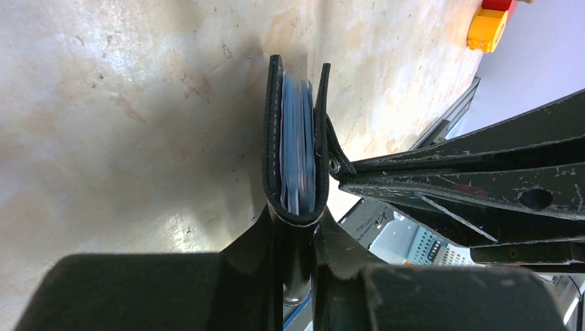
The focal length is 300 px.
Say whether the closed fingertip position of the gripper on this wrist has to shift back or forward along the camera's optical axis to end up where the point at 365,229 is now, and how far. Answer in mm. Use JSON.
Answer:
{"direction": "forward", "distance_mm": 209}

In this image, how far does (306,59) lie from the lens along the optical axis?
0.144 m

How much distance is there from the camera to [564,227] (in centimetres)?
11.6

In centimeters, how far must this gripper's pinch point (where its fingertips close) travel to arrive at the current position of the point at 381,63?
12.8

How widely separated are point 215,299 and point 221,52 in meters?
0.091

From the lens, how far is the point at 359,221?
327mm

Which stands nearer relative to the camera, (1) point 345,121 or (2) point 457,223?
(2) point 457,223

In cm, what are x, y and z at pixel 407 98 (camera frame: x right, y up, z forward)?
(10.9, 6.6, 29.5)

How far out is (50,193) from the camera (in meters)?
0.080

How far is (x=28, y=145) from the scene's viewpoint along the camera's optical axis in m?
0.072

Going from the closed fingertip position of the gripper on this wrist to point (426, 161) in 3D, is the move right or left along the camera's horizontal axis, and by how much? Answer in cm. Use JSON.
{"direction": "right", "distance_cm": 5.8}

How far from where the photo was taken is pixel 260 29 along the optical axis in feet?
0.374

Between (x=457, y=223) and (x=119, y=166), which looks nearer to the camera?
(x=119, y=166)

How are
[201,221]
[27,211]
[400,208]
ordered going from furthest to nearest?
1. [400,208]
2. [201,221]
3. [27,211]

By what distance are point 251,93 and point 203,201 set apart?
0.051 m

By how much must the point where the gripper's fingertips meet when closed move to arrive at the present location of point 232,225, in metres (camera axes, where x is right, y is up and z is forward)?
(-0.033, -0.012, 0.003)

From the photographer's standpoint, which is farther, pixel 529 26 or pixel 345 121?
pixel 529 26

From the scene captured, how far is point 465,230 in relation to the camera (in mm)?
161

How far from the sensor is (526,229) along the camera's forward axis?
13.1 cm

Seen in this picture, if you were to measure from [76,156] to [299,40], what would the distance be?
0.098 meters

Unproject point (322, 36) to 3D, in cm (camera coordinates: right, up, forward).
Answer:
(1.2, 6.3, 14.6)

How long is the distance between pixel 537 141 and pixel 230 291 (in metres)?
0.127

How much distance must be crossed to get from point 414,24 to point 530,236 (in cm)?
17.7

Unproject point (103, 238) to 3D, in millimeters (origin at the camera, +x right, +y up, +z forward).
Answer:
(-64, -24, 98)

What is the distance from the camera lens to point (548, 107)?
0.114 metres

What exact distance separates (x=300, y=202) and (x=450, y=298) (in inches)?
2.20

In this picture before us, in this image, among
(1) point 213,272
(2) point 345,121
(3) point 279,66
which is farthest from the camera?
(2) point 345,121
